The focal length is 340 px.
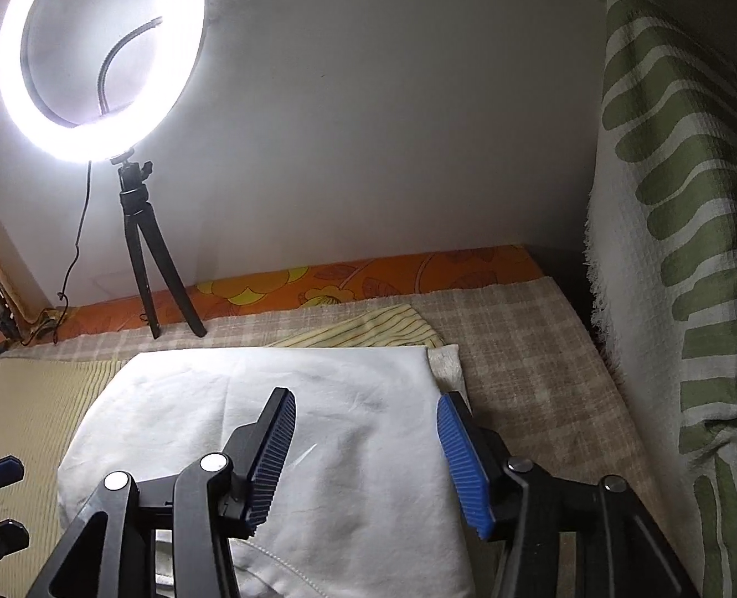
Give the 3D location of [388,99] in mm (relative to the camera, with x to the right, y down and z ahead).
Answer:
(22, -210, 316)

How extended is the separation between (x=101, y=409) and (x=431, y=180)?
40.5 cm

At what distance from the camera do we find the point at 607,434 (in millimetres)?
236

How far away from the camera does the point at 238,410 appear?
18.7 cm

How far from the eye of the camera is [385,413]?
0.18 metres

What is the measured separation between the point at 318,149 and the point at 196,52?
0.588 feet

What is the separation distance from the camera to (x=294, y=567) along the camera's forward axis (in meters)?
0.13

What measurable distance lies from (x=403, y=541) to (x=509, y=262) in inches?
14.89

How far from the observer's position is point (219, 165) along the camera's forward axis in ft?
1.13

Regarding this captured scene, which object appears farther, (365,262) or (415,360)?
(365,262)

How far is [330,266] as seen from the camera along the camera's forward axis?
452 mm

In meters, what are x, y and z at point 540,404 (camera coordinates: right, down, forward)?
(0.156, 0.093, 0.271)

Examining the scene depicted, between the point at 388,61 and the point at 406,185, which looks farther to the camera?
the point at 406,185

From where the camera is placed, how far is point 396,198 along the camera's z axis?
0.40 metres

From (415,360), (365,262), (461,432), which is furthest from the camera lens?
(365,262)

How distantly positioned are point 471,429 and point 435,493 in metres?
0.07

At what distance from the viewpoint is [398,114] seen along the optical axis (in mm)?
327

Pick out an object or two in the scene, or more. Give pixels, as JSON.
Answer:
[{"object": "green-patterned white pillow", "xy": [693, 271]}]
